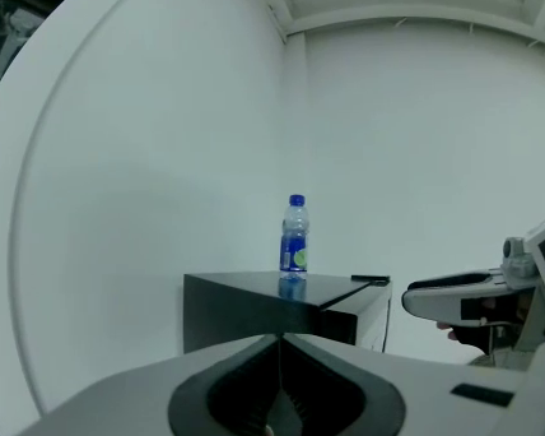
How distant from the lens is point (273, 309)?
9.46 inches

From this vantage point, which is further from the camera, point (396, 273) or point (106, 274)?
point (396, 273)

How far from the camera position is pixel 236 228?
25.80 inches

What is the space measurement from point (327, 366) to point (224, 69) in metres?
0.839

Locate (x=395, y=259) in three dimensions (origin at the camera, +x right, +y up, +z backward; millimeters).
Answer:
(554, -179, -763)

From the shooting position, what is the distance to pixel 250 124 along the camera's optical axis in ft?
2.482

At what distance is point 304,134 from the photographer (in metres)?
1.014

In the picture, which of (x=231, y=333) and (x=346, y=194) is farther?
(x=346, y=194)

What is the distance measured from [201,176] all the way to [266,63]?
848 millimetres

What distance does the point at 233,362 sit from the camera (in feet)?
0.232

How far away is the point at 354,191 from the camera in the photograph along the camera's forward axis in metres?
0.894

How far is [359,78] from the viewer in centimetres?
97.7

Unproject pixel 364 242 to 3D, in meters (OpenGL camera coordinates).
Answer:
(0.430, -0.111, -0.835)

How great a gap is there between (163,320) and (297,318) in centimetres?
34.9

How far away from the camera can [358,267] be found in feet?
2.712

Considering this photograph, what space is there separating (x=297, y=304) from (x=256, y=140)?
73.0cm

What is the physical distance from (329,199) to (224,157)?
0.558 meters

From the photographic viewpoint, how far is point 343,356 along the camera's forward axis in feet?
0.236

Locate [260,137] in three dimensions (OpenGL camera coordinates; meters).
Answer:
(-0.054, 0.361, -0.828)

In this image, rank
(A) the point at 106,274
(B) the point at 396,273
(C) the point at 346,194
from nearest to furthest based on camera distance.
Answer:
(A) the point at 106,274
(B) the point at 396,273
(C) the point at 346,194

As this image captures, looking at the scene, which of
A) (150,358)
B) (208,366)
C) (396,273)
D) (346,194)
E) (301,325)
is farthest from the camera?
(346,194)

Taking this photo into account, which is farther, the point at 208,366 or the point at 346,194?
the point at 346,194

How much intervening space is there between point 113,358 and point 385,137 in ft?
4.214
